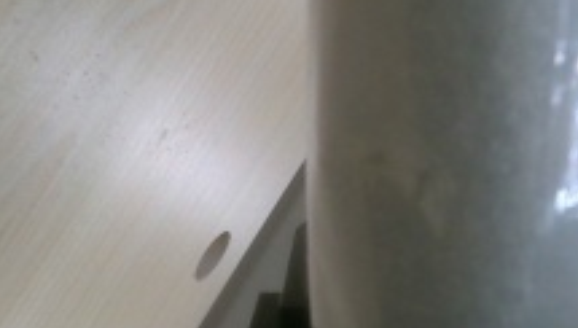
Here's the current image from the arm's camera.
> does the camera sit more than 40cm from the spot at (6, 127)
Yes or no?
No
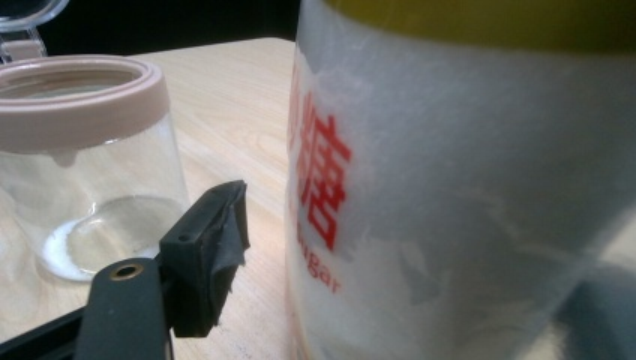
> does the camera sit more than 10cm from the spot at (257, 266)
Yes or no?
Yes
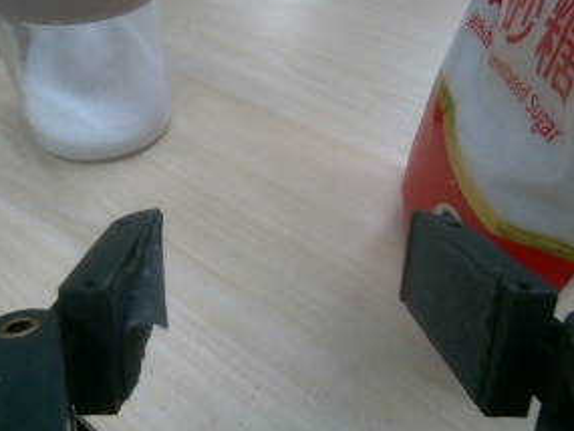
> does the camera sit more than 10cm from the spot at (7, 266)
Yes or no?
Yes
